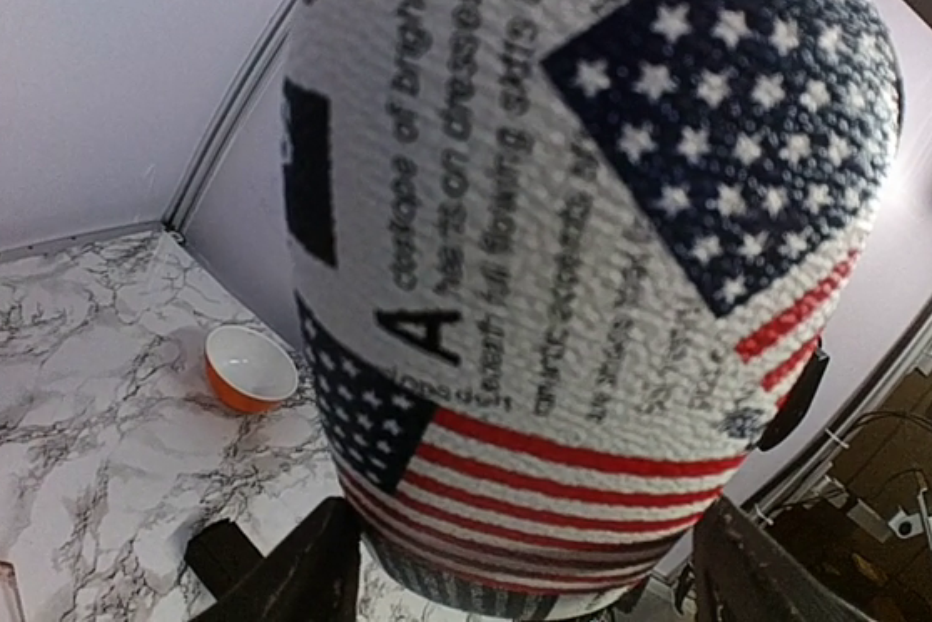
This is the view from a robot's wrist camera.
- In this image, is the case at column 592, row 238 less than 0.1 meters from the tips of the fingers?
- Yes
